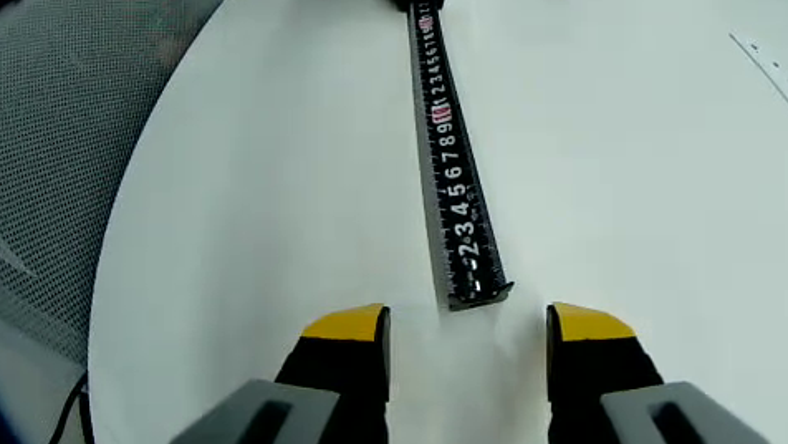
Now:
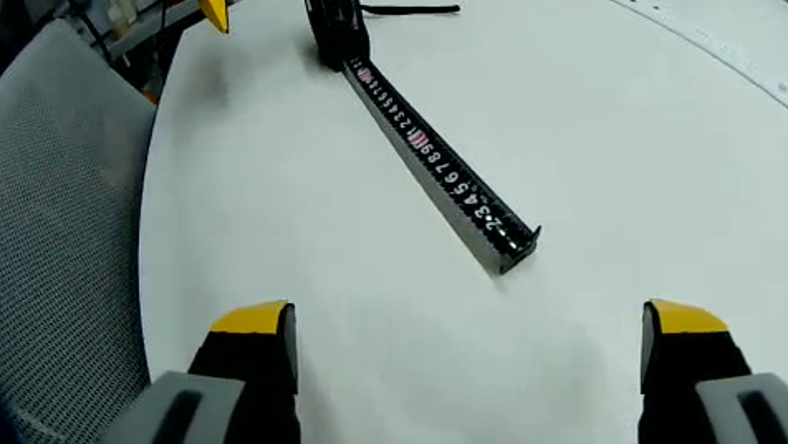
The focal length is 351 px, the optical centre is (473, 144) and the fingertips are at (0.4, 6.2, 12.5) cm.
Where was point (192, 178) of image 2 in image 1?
[224, 78]
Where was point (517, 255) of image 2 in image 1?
[474, 302]
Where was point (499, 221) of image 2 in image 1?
[477, 250]
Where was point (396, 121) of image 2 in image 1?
[430, 84]
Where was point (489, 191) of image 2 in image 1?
[483, 207]
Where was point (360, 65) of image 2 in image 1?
[426, 11]
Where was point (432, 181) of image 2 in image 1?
[430, 170]
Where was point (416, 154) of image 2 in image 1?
[429, 131]
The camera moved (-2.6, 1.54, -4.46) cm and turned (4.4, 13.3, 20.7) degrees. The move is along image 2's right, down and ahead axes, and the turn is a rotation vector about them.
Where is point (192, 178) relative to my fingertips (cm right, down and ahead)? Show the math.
In image 1: (224, 78)
Lens distortion: noticeable, but triangulation still works here
With the camera's turn undone = (224, 78) rotated by (-4.4, -13.3, -20.7) degrees = (72, 223)
Parallax in x = 72 - 192 = -120 px
Pixels from centre = 72 - 473 = -401 px
Depth = (focal length · move right - pixels from centre · move ahead) / parallax = (351 · (-2.6) - (-401) · (-4.46)) / (-120) = (-912.6 - 1788.46) / (-120) = -2701.06 / (-120) = 22.5 cm
Right of the camera ≈ -23.7 cm
Down from the camera ≈ 2.9 cm
From the fingertips = (right, down, depth) - fingertips = (-23.7, 2.9, 22.5) - (0.4, 6.2, 12.5) = (-24.1, -3.3, 10.0) cm
Between the fingers? no
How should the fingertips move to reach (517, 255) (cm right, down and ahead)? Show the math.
In image 1: (474, 302)
Lens distortion: small
With the camera's turn undone = (474, 302) rotated by (-4.4, -13.3, -20.7) degrees = (456, 340)
Parallax in y = 340 - 255 = 85 px
Pixels from centre = 340 - 144 = 196 px
Depth = (focal length · move down - pixels from centre · move ahead) / parallax = (351 · 1.54 - 196 · (-4.46)) / 85 = (540.54 - (-874.16)) / 85 = 1414.7 / 85 = 16.6 cm
Right of the camera ≈ 2.2 cm
Down from the camera ≈ 5.6 cm
From the fingertips = (right, down, depth) - fingertips = (2.2, 5.6, 16.6) - (0.4, 6.2, 12.5) = (1.8, -0.6, 4.1) cm
Between the fingers? no
